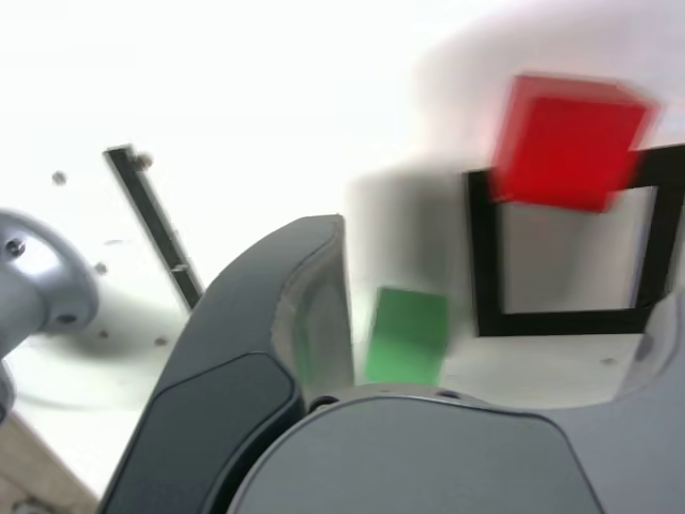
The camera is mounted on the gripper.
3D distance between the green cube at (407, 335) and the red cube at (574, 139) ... 12 centimetres
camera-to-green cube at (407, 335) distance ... 21 centimetres
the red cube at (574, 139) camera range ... 14 centimetres
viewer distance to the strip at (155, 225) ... 25 centimetres
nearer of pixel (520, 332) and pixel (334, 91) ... pixel (334, 91)
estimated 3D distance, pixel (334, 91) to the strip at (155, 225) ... 14 centimetres
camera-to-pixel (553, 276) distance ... 22 centimetres
